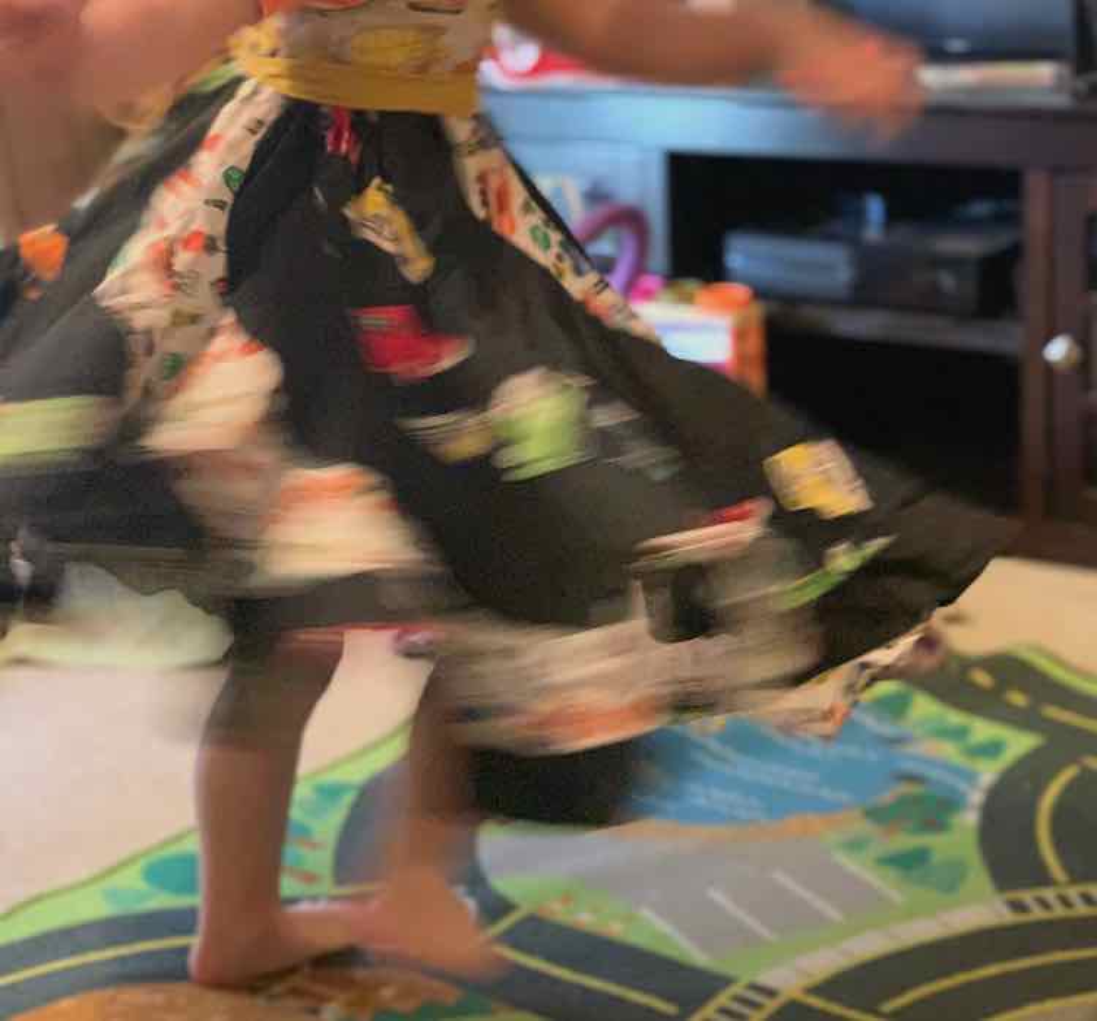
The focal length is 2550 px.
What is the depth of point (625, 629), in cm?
193.5
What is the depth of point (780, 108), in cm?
327.0
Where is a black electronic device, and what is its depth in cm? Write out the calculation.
Position in the image: (882, 266)
Endpoints: (724, 261), (1014, 266)
Size in the image = sqrt((1014 - 724)^2 + (266 - 261)^2) = 290 px
Real size: about 38.0 cm
Depth = focal length * real size / size in the image = 2550 * 38.0 / 290 = 334.1 cm
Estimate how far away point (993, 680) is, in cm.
292.8
